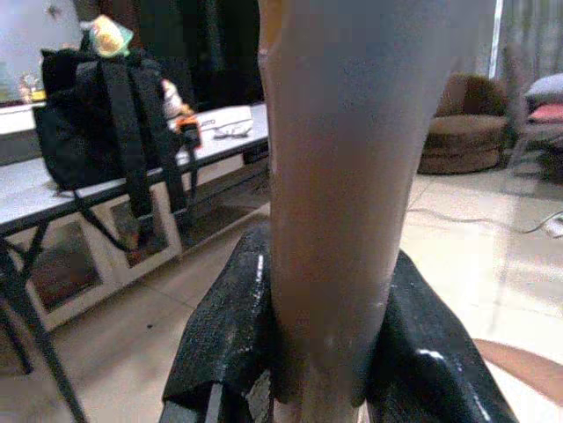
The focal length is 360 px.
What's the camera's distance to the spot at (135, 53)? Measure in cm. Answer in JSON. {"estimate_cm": 64.2}
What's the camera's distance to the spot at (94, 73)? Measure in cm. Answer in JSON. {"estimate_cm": 60.5}
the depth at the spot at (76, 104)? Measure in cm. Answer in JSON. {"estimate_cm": 63.9}
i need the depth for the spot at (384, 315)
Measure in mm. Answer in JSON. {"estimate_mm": 60}
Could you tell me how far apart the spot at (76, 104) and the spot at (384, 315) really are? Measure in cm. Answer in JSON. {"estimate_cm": 72.8}
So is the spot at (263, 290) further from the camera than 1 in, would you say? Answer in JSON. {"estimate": true}
